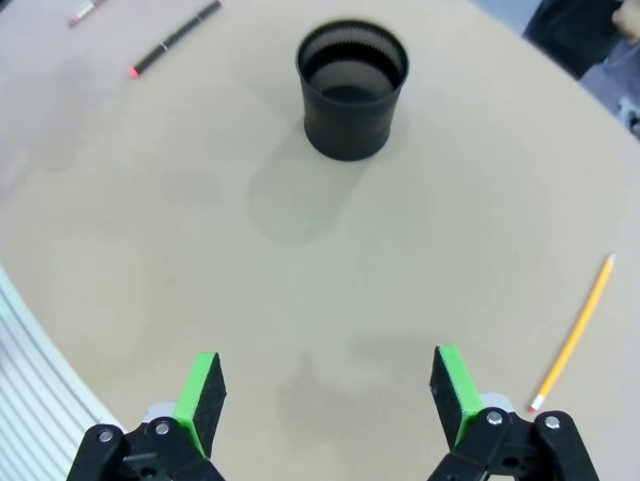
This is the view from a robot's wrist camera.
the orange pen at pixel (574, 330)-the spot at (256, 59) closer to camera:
orange pen at pixel (574, 330)
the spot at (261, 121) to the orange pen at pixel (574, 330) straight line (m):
0.365
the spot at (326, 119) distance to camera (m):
0.292
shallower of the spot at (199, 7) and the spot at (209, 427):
spot at (209, 427)
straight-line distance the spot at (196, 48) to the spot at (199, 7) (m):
0.070
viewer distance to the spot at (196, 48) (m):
0.389
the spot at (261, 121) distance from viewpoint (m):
0.367
